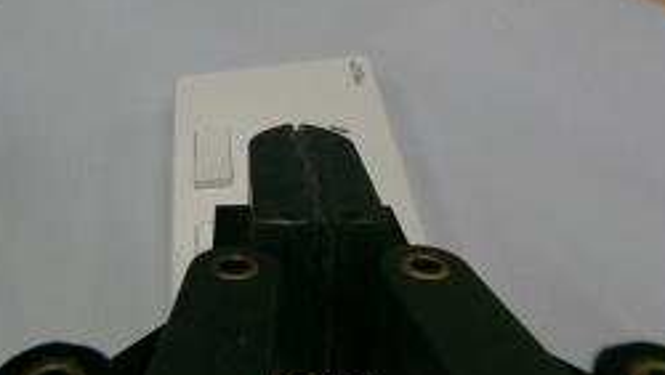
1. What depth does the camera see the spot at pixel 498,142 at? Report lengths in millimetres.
~258 mm
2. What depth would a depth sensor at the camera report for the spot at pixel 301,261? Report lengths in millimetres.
~78 mm
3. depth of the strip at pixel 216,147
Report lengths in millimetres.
~219 mm
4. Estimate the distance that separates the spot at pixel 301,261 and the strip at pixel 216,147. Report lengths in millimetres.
~148 mm
